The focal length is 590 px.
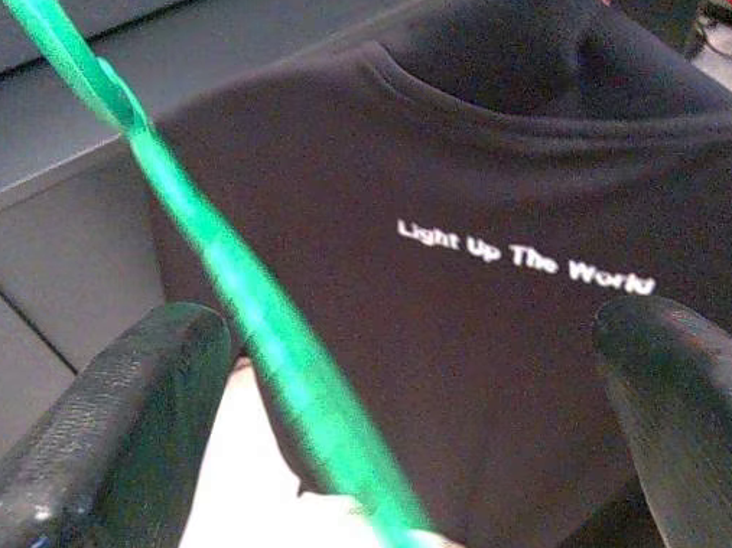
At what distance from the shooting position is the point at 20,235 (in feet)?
1.590

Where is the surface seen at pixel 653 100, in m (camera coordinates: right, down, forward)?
(0.088, -0.053, 0.179)

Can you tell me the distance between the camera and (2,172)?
47.6 centimetres

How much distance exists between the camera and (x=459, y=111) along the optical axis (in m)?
0.211

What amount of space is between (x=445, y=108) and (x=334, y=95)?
4.9 cm

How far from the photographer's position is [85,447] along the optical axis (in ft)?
0.200

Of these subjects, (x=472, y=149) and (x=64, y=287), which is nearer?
(x=472, y=149)

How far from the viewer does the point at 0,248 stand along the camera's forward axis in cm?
48.0

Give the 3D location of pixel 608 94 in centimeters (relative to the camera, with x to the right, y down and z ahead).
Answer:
(7.6, -5.6, 18.4)

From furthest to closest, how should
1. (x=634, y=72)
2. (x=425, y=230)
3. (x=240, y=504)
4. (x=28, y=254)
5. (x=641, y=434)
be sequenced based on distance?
(x=240, y=504) > (x=28, y=254) > (x=425, y=230) > (x=634, y=72) > (x=641, y=434)

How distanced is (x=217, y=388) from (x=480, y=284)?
0.213m

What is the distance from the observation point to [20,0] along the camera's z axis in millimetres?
108

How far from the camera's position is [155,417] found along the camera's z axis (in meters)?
0.070

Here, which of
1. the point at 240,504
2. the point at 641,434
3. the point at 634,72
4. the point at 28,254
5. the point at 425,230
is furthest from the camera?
the point at 240,504

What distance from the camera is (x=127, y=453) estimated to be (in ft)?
0.208

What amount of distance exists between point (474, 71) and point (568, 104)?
32mm

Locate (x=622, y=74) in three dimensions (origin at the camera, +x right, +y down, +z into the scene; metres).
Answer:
(0.078, -0.061, 0.179)

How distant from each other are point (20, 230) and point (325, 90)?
14.25 inches

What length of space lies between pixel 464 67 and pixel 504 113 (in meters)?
0.021

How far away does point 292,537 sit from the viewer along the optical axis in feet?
2.722

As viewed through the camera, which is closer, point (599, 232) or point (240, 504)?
point (599, 232)

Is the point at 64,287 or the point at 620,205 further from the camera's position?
the point at 64,287

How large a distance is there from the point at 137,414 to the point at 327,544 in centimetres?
84.0
